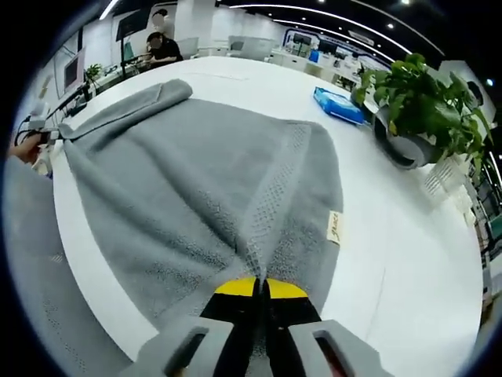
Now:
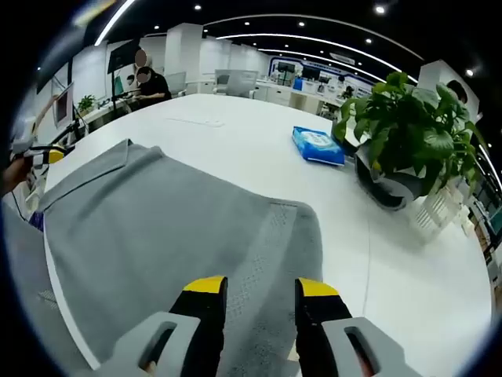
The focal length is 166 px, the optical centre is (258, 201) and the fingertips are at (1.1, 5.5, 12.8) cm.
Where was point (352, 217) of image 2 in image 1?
[369, 164]
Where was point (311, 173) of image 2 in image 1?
[334, 125]
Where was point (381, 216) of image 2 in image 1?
[394, 172]
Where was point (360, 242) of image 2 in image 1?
[375, 182]
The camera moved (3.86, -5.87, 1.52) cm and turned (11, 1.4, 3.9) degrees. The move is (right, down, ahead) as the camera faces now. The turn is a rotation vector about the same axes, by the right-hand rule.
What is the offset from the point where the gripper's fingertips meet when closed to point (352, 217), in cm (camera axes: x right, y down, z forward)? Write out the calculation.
Same point in image 1: (369, 164)
Lens distortion: too large to triangulate
Depth by eye ≈ 24.6 cm
Right of the camera ≈ 15.8 cm
Down from the camera ≈ 2.6 cm
From the fingertips = (right, down, depth) - fingertips = (15.8, 2.6, 24.6) - (1.1, 5.5, 12.8) = (14.7, -2.9, 11.8) cm
Between the fingers? no
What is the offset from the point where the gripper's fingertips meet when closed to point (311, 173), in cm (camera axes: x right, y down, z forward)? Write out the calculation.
Same point in image 1: (334, 125)
Lens distortion: too large to triangulate
Depth by eye ≈ 32.4 cm
Right of the camera ≈ 10.9 cm
Down from the camera ≈ -5.6 cm
From the fingertips = (right, down, depth) - fingertips = (10.9, -5.6, 32.4) - (1.1, 5.5, 12.8) = (9.8, -11.1, 19.6) cm
Between the fingers? no
